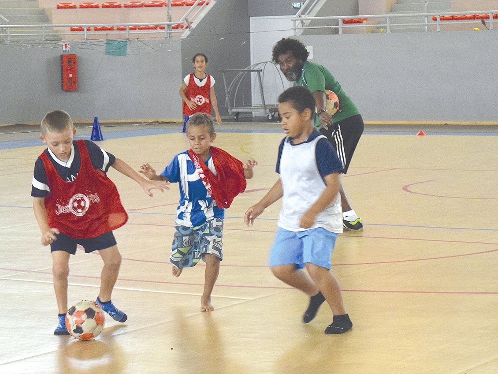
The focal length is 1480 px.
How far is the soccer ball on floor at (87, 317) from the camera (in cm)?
863.4
